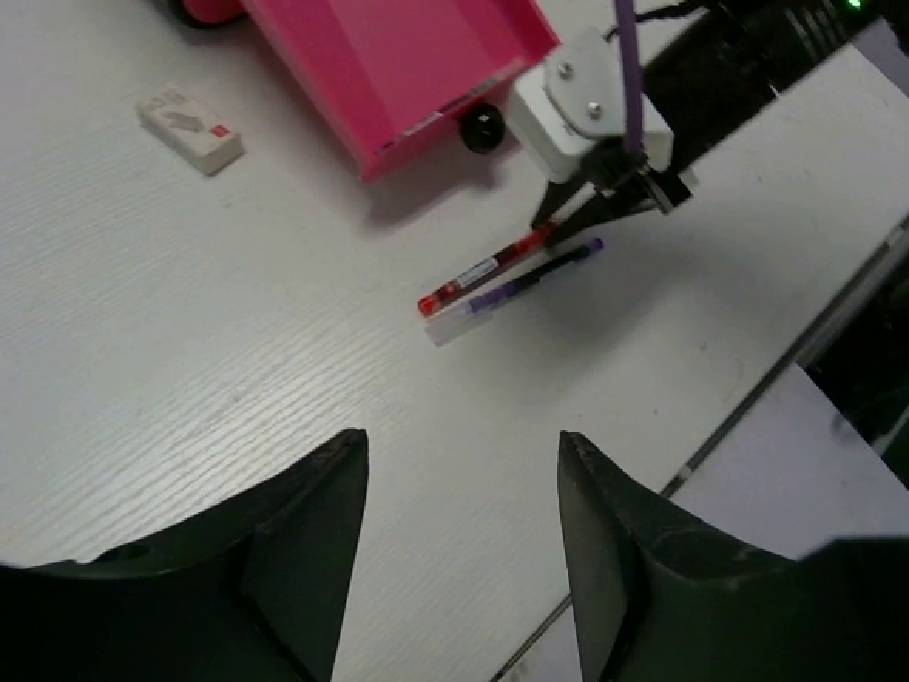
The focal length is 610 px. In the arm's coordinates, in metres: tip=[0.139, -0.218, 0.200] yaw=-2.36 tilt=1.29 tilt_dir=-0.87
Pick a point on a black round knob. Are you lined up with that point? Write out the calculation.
Black round knob: at (482, 127)
Where the gripper would land if lowered vertically: (377, 540)
Error right in the image ≈ 0.040 m
Error up in the image ≈ 0.243 m
Image right, in the arm's axes = (cos(yaw), sin(yaw)) = (cos(-2.36), sin(-2.36)) = (-0.710, -0.704)
Image up, in the arm's axes = (-sin(yaw), cos(yaw)) = (0.704, -0.710)
Move = error right * image right + error up * image up = 0.040 * (-0.710, -0.704) + 0.243 * (0.704, -0.710) = (0.143, -0.201) m
Goal = tip + move = (0.139, -0.218) + (0.143, -0.201) = (0.282, -0.419) m
Distance to move = sqrt(0.143^2 + (-0.201)^2) = 0.247 m
Lined up (within 0.02 m)? 0.247 >= 0.02, so no
